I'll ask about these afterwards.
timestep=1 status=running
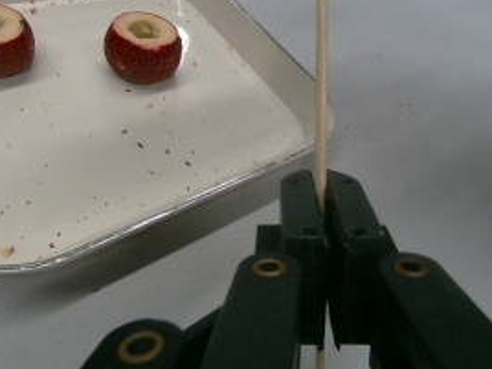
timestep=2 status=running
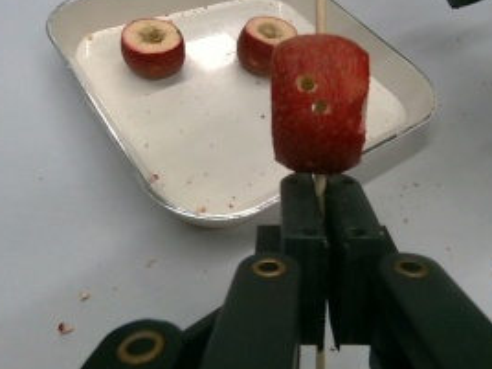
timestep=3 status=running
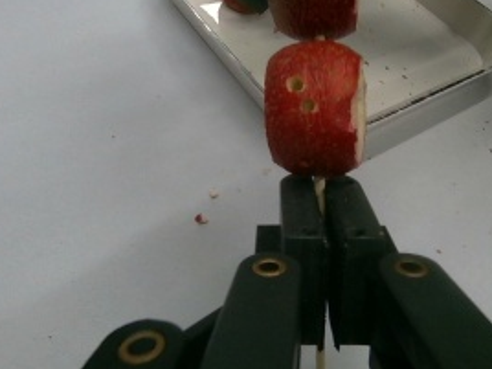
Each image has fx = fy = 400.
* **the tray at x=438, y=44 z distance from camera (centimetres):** 20.9
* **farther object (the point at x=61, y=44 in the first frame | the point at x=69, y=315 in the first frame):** point at x=61, y=44 in the first frame
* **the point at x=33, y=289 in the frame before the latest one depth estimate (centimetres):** 13.5
